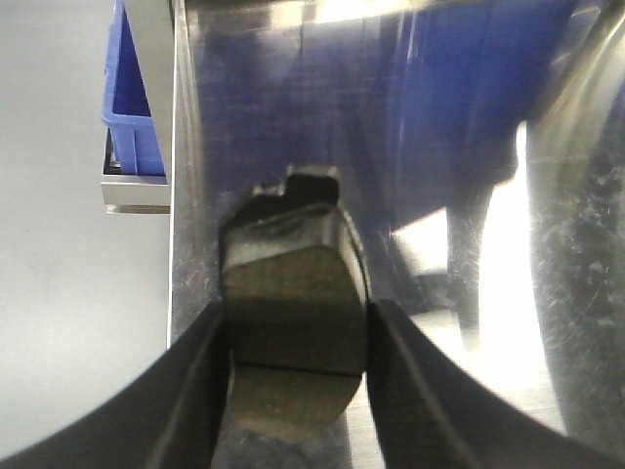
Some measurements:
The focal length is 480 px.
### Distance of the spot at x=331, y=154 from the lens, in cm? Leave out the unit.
38.9

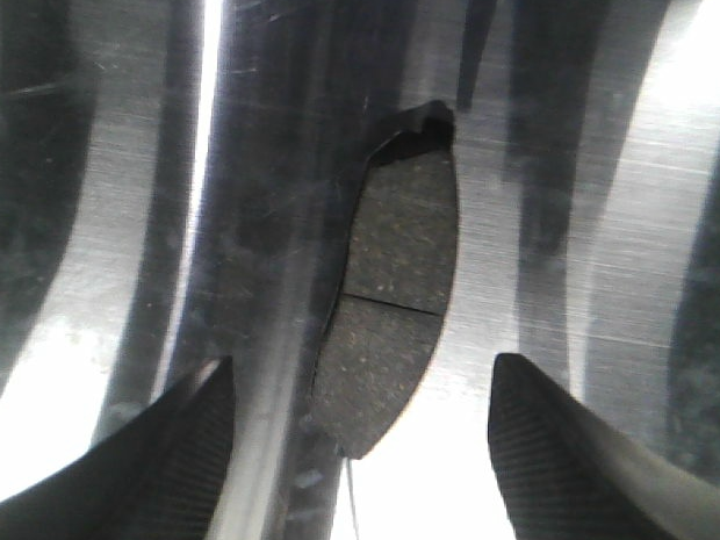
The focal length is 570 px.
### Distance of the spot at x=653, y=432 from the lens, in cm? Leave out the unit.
19.7

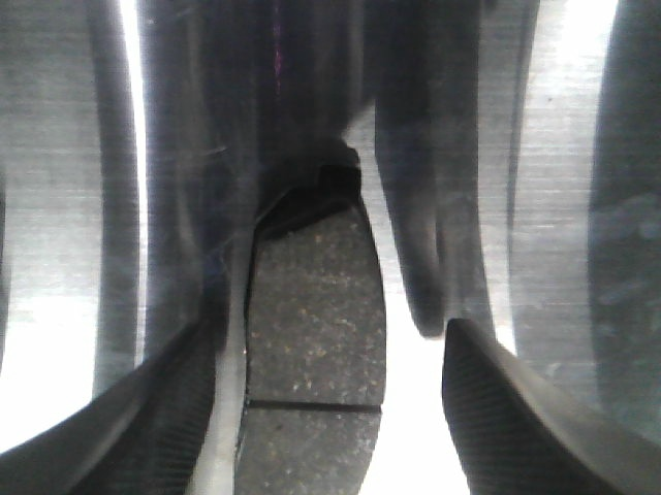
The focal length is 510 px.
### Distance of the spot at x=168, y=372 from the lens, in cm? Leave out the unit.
9.4

